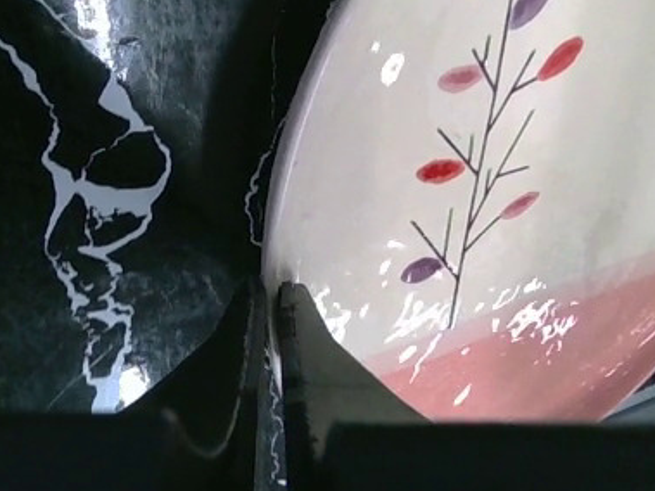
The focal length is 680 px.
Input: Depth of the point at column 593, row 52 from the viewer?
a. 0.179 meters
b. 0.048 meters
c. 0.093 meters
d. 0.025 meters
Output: a.
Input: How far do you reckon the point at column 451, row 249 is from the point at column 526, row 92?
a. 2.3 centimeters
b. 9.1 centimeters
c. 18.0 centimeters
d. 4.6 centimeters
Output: d.
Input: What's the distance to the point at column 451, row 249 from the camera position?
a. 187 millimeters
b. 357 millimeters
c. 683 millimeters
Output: a.
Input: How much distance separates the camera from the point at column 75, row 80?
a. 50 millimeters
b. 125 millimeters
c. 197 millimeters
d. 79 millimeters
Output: b.
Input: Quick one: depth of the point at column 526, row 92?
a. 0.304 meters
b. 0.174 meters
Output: b.
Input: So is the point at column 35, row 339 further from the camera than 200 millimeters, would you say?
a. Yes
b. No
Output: b.
